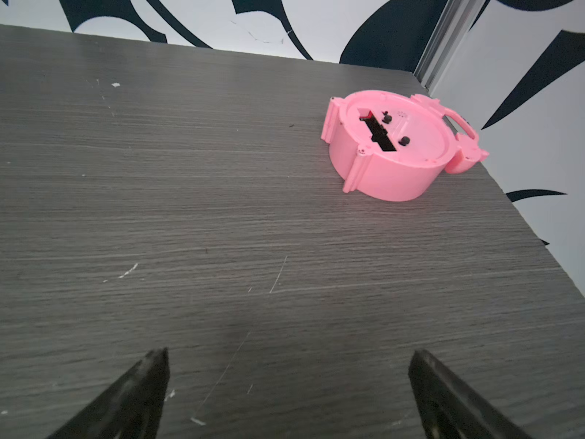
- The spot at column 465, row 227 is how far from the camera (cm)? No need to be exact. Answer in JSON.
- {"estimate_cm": 21}
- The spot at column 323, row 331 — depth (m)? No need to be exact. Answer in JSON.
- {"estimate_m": 0.15}
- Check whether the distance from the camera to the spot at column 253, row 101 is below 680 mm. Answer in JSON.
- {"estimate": true}
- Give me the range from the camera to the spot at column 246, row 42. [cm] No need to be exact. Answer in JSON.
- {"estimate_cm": 38}
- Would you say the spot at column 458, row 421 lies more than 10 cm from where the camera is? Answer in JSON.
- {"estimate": false}
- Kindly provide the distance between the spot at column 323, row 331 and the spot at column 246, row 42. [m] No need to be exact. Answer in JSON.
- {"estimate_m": 0.40}
